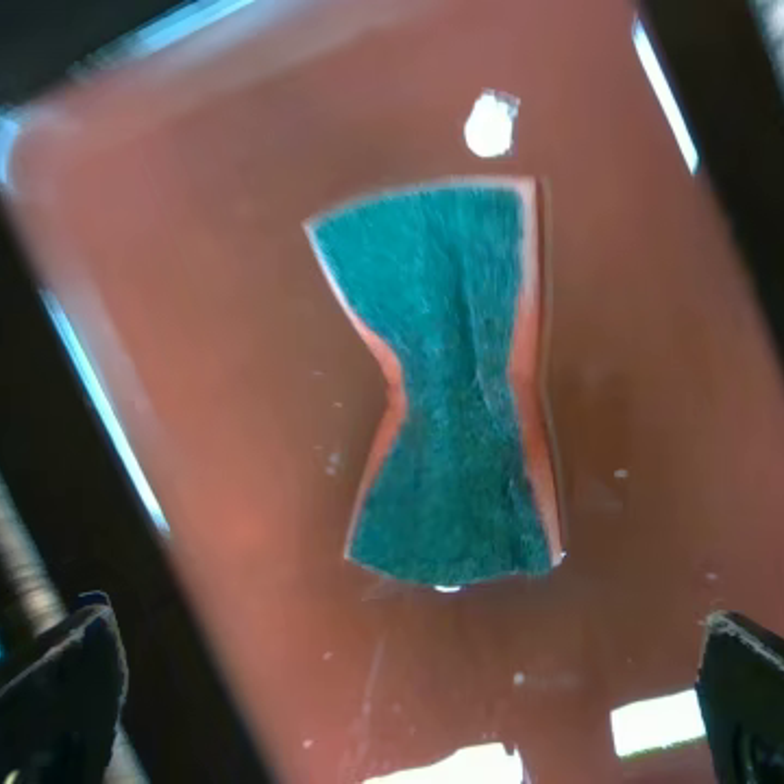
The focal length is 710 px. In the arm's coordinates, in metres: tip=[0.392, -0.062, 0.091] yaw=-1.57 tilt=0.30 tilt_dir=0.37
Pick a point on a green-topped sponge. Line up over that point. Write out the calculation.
Green-topped sponge: at (449, 393)
Spot straight below the gripper: (440, 499)
Offset right in the picture ≈ 0.002 m
Offset up in the picture ≈ 0.025 m
Picture right, in the arm's axes = (cos(yaw), sin(yaw)) = (cos(-1.57), sin(-1.57)) = (0.001, -1.000)
Picture up, in the arm's axes = (-sin(yaw), cos(yaw)) = (1.000, 0.001)
Move = offset right × picture right + offset up × picture up = 0.002 × (0.001, -1.000) + 0.025 × (1.000, 0.001) = (0.025, -0.002) m
Goal = tip + move = (0.392, -0.062) + (0.025, -0.002) = (0.417, -0.064) m
Length of the move = √(0.025² + (-0.002)²) = 0.025 m
Lined up to begin with (within 0.02 m)? 0.025 ≥ 0.02, so no
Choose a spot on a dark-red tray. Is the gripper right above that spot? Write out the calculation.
Dark-red tray: at (674, 436)
Spot straight below the gripper: (440, 499)
Offset right in the picture ≈ 0.058 m
Offset up in the picture ≈ 0.011 m
Picture right, in the arm's axes = (cos(yaw), sin(yaw)) = (cos(-1.57), sin(-1.57)) = (0.001, -1.000)
Picture up, in the arm's axes = (-sin(yaw), cos(yaw)) = (1.000, 0.001)
Move = offset right × picture right + offset up × picture up = 0.058 × (0.001, -1.000) + 0.011 × (1.000, 0.001) = (0.011, -0.058) m
Goal = tip + move = (0.392, -0.062) + (0.011, -0.058) = (0.403, -0.120) m
Length of the move = √(0.011² + (-0.058)²) = 0.059 m
Lined up (within 0.02 m)? 0.059 ≥ 0.02, so no
